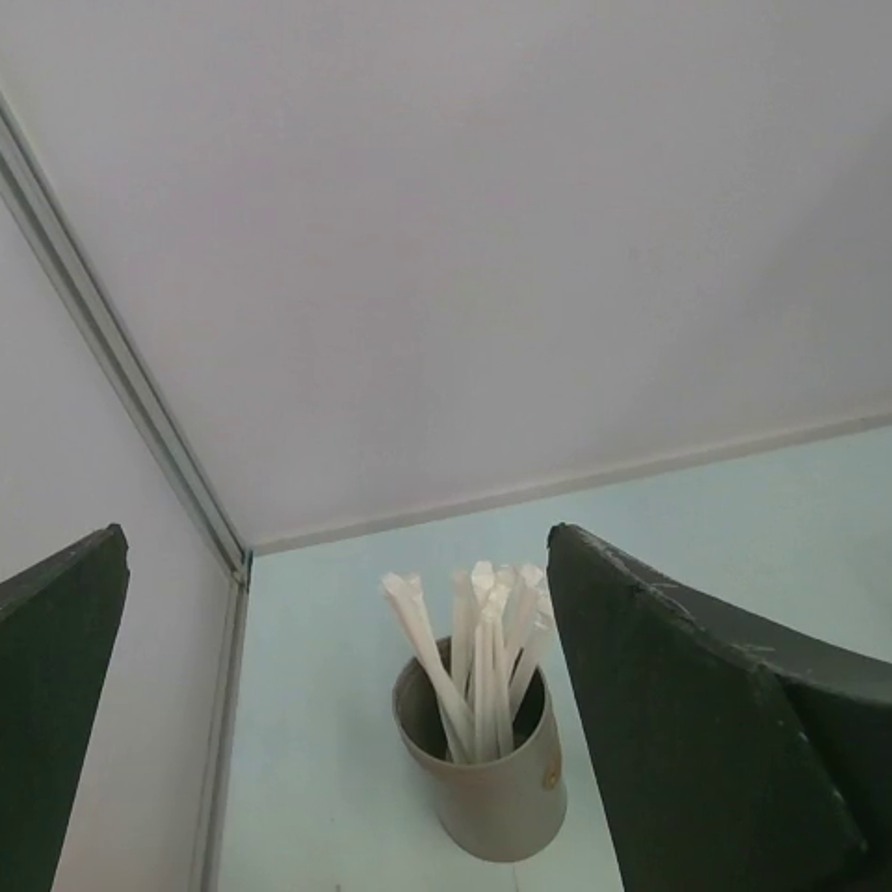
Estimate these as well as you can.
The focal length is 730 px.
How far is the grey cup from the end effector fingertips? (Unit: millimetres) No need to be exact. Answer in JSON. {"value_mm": 429}
